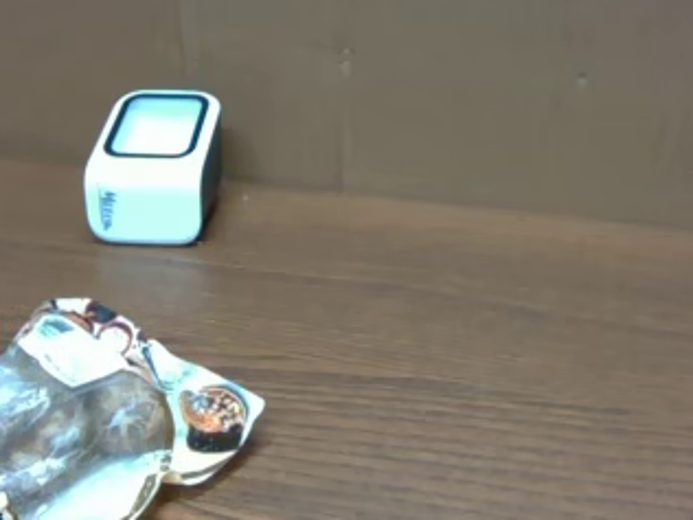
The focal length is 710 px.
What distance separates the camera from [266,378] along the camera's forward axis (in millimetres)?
407

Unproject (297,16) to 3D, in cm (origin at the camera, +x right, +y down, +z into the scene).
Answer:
(-4.1, -20.1, 59.3)

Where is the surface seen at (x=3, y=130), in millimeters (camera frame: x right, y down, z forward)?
(-350, -132, 728)

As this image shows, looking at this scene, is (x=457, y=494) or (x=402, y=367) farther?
(x=402, y=367)

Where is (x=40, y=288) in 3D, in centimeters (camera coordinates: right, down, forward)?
(-21.2, 2.0, 49.3)

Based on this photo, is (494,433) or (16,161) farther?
(16,161)

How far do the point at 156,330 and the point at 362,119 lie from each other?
0.271 meters

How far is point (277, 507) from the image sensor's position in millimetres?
323

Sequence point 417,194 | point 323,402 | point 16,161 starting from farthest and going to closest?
1. point 16,161
2. point 417,194
3. point 323,402

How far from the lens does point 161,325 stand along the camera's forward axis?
45.5 cm

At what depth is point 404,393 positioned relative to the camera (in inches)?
15.59

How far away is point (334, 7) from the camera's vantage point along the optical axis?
0.581 meters

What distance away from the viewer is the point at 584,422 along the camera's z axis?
37.7cm

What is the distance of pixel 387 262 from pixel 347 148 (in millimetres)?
144

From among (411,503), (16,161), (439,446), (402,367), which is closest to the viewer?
(411,503)

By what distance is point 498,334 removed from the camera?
1.470 feet

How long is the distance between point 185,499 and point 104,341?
0.290ft

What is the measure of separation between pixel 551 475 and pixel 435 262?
0.220 metres

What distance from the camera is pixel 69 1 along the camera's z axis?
0.643m

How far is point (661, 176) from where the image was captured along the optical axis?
22.49 inches

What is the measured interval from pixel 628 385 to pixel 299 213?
0.308m

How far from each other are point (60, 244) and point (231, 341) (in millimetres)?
199
